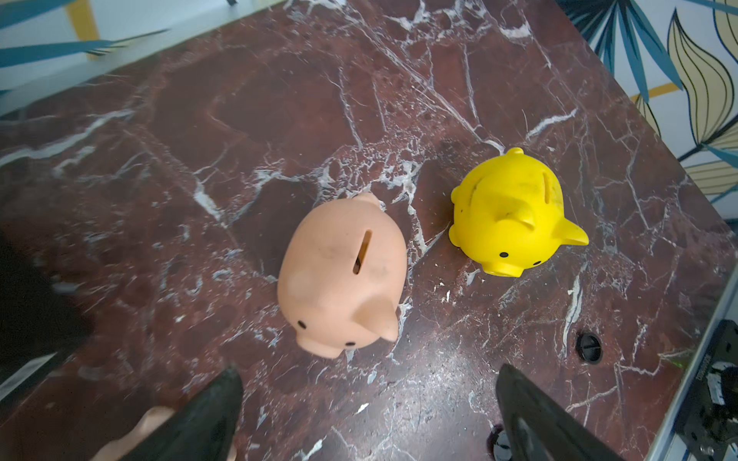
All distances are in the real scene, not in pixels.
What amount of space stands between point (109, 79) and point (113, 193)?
11.4cm

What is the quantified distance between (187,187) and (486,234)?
0.972 ft

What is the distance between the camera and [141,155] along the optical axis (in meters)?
0.25

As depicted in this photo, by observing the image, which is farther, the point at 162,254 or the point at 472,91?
the point at 472,91

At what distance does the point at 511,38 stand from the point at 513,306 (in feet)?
1.28

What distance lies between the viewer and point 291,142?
11.48 inches

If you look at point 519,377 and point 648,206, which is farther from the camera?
point 648,206

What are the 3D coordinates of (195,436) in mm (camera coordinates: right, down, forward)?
(-47, 53, 70)

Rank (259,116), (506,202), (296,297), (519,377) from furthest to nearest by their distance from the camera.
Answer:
(259,116) → (506,202) → (296,297) → (519,377)

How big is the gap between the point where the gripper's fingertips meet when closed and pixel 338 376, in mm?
185

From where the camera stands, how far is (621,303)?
36.2 centimetres

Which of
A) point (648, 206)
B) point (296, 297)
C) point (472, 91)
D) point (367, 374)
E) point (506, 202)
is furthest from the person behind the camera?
point (648, 206)

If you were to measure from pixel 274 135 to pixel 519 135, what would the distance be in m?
0.34

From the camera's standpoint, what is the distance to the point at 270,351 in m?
0.25

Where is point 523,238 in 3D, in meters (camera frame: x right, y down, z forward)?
(0.140, 0.008, 0.232)

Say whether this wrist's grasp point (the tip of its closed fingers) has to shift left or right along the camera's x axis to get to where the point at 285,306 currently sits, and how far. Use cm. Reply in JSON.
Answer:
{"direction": "left", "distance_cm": 6.1}

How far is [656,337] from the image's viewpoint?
36.5cm

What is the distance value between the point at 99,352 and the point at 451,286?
0.34 m

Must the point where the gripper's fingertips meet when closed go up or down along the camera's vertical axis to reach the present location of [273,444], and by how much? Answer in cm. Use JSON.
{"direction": "down", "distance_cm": 13.1}

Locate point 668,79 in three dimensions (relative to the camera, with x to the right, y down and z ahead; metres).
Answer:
(0.531, -0.249, 0.455)

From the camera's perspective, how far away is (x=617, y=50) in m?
0.48

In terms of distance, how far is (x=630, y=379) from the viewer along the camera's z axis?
0.34 metres

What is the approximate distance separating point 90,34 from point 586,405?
674 millimetres

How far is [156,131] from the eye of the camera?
0.853ft

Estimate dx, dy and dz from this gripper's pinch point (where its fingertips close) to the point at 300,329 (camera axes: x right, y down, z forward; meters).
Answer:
(-0.050, 0.018, 0.095)

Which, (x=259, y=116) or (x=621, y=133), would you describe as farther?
(x=621, y=133)

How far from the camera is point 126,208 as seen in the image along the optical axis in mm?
241
